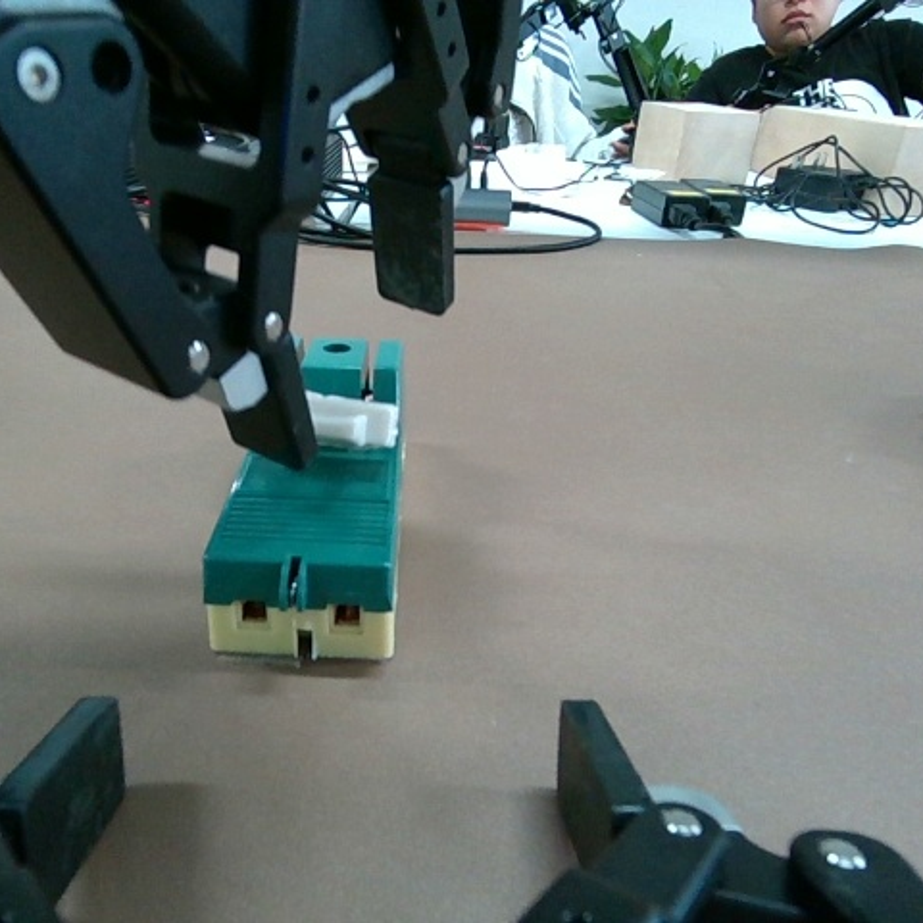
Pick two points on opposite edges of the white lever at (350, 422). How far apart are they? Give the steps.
True span: about 1.3 cm
Edge pixels: (348, 447), (353, 398)
Apparent span = sqrt((353 - 348)^2 + (447 - 398)^2) = 49 px
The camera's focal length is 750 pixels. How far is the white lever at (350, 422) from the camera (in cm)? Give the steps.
Distance = focal length * true span / apparent span = 750 * 1.3 / 49 = 19.9 cm
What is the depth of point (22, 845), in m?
0.111
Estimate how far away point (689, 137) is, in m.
0.958
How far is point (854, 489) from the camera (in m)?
0.260
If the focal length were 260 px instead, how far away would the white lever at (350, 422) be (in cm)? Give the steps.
Distance = focal length * true span / apparent span = 260 * 1.3 / 49 = 6.9 cm
